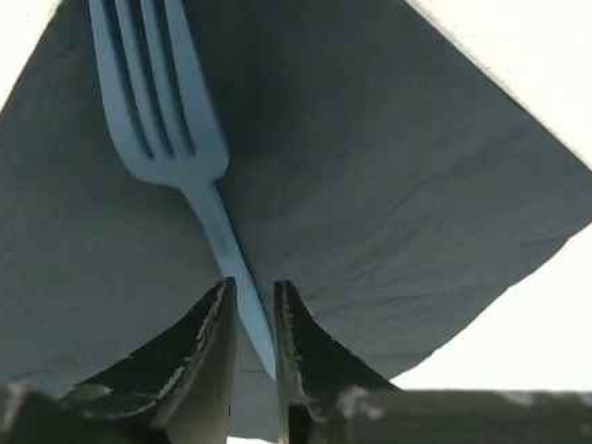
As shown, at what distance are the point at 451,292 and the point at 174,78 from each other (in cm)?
15.7

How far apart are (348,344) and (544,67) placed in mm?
135

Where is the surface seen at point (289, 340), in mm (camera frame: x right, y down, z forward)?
(-1, 21, 97)

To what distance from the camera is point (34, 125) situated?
0.12 meters

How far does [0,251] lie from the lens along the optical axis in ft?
0.48

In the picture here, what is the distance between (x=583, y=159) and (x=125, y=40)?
0.16m

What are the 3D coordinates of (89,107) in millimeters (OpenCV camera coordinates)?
(-48, -26, 122)

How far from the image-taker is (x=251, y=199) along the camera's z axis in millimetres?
157

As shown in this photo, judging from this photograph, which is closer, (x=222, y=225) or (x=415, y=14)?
(x=415, y=14)

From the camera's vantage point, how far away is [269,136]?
0.14 meters

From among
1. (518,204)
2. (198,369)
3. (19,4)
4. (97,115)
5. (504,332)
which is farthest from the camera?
(504,332)

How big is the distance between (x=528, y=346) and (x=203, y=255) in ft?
0.69

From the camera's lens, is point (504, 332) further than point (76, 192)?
Yes

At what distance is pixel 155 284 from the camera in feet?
0.56

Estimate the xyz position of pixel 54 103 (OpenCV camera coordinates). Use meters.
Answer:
(-0.055, -0.027, 0.120)

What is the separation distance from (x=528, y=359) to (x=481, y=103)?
206 mm

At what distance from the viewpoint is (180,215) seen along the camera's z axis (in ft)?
0.51

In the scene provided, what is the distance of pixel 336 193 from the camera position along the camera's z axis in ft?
0.54

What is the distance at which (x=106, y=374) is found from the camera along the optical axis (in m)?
0.08

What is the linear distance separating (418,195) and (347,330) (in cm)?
7.6

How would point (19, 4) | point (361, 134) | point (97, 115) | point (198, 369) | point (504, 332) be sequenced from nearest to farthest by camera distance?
1. point (198, 369)
2. point (19, 4)
3. point (97, 115)
4. point (361, 134)
5. point (504, 332)

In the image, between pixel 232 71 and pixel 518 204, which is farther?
pixel 518 204

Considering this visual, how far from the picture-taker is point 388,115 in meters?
0.15
